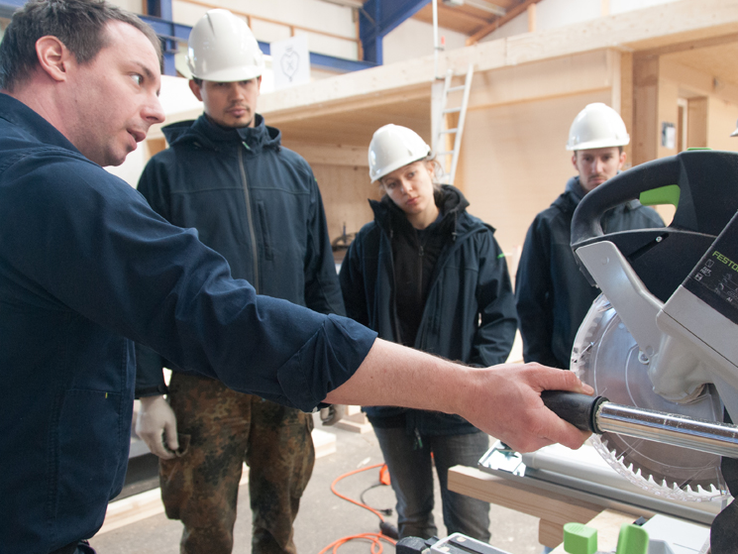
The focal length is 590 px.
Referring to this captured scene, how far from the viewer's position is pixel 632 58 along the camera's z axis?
348 centimetres

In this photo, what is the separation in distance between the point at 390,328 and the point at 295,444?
492mm

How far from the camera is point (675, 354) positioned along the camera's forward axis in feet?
2.23

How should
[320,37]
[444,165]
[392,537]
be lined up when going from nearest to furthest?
[392,537]
[444,165]
[320,37]

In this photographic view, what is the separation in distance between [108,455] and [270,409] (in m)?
0.96

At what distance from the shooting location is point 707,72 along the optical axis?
420cm

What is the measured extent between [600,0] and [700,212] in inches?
416

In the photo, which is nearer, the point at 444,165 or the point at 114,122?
the point at 114,122

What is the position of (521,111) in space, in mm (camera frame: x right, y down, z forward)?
(1043, -1130, 3959)

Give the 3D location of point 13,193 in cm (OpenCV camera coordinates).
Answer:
(-46, -11, 78)

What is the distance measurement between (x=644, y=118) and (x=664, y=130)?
0.14 meters

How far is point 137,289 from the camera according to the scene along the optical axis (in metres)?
0.77

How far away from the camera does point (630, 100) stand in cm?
346

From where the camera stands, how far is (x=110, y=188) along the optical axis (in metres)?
0.79

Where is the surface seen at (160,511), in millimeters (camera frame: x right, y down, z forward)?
(-1034, 1170, 2985)

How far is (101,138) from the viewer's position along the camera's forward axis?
1002 mm

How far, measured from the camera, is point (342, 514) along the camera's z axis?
9.61 feet

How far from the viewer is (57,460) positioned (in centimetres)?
88

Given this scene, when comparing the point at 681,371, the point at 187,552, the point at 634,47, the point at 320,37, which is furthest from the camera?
the point at 320,37

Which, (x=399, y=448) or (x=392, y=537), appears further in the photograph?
(x=392, y=537)

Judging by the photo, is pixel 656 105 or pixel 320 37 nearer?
pixel 656 105

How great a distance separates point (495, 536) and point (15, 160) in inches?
97.4

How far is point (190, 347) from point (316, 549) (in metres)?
2.19
